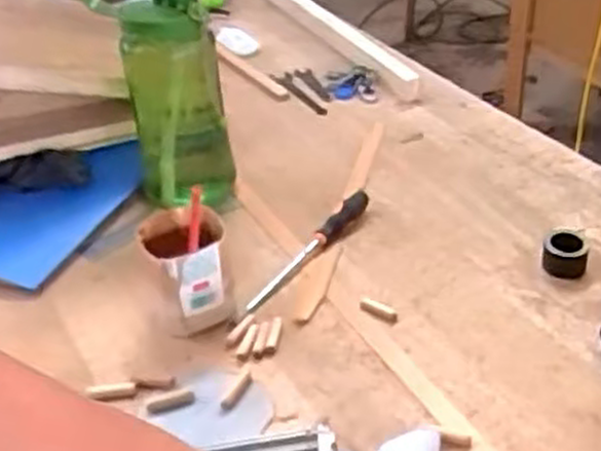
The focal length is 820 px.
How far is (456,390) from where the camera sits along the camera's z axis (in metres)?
0.718

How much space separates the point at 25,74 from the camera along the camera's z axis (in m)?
0.899

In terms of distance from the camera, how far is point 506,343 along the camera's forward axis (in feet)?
2.504

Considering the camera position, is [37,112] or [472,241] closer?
[472,241]

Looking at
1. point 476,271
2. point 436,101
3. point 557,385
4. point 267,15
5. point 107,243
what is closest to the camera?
point 557,385

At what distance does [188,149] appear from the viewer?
100.7 cm

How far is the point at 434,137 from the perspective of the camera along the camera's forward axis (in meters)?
1.063

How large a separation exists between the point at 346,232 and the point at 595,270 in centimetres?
26.9

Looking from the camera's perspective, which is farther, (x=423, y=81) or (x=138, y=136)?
(x=423, y=81)

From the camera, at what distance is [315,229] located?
894 mm

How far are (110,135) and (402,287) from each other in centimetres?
40.5

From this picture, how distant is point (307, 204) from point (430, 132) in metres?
0.239

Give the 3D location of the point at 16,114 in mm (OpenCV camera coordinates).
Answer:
(-322, -130, 996)

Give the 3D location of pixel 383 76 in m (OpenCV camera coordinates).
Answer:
(0.121, -0.216, 1.172)

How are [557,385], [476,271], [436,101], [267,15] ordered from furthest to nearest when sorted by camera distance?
1. [267,15]
2. [436,101]
3. [476,271]
4. [557,385]

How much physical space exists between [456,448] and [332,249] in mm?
284

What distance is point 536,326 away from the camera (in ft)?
2.557

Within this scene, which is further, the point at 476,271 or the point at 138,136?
the point at 138,136

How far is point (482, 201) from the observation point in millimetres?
948

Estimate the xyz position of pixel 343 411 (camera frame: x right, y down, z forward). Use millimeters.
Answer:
(38, 156, 710)

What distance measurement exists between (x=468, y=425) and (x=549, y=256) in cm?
23.0

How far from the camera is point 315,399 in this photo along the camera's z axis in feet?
2.370

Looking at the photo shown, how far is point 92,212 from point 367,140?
1.126 feet
